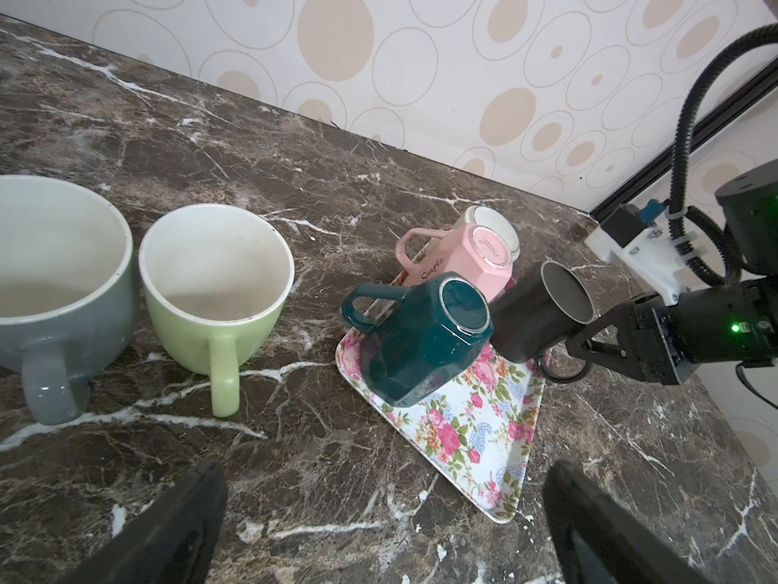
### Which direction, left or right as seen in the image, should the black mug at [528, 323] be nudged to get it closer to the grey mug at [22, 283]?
left

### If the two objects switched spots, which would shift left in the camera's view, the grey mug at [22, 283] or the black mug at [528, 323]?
the black mug

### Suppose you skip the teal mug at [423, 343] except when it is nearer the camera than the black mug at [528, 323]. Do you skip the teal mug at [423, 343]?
no

